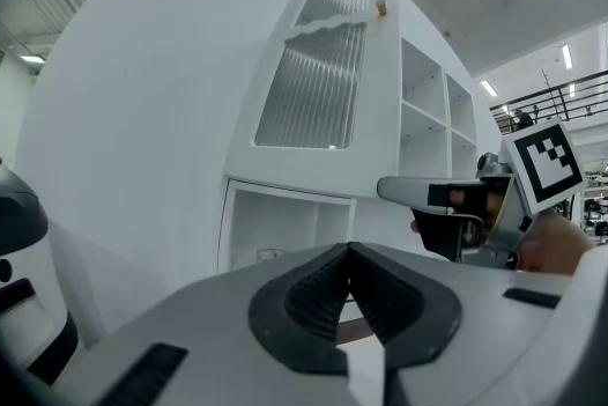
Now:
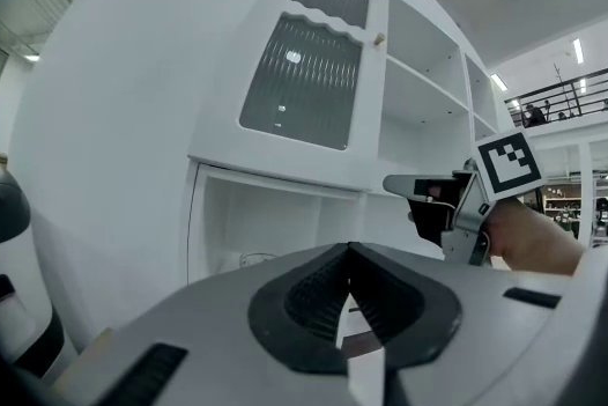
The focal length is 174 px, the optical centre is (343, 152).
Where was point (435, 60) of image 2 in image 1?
[419, 79]
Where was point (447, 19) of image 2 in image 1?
[436, 33]
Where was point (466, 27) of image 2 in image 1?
[457, 35]
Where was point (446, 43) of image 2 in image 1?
[429, 64]
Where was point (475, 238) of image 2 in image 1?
moved
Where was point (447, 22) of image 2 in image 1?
[436, 37]
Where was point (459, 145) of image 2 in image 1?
[438, 156]
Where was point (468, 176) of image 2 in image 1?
moved
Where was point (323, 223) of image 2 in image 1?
[320, 224]
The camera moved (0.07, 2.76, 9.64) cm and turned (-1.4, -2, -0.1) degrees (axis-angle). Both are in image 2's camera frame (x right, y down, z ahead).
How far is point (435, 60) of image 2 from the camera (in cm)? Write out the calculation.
In image 1: (419, 79)
Lens distortion: too large to triangulate
Depth ≈ 68.3 cm
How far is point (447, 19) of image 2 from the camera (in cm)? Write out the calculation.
In image 1: (436, 33)
Lens distortion: too large to triangulate
Depth ≈ 111.8 cm
